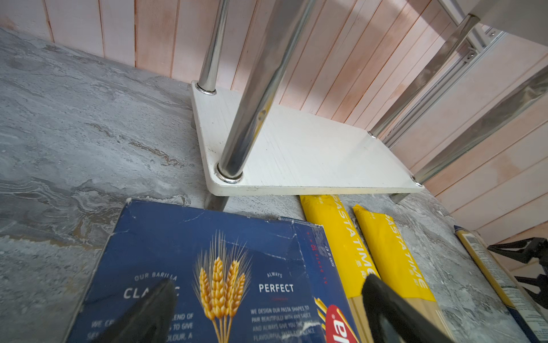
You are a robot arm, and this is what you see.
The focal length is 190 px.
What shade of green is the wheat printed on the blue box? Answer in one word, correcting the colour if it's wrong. Yellow
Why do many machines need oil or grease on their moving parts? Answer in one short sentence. It reduces friction and wear between the parts.
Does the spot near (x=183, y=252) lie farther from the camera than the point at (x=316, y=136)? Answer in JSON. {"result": false}
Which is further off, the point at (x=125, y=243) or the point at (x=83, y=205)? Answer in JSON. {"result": "point at (x=83, y=205)"}
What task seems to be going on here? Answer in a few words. Arranging food packages around a shelf
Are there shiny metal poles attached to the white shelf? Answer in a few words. Yes, there are.
